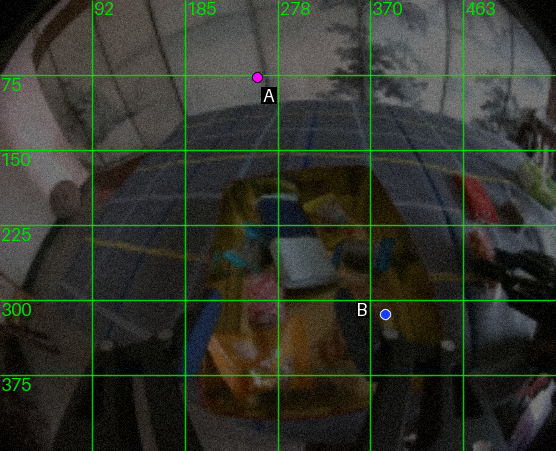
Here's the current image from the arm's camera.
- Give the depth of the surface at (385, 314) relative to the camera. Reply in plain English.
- Maybe 16 cm.
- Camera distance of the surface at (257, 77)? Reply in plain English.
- It's 88 cm away.
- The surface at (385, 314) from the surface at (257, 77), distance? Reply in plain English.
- Estimated: 116 cm.
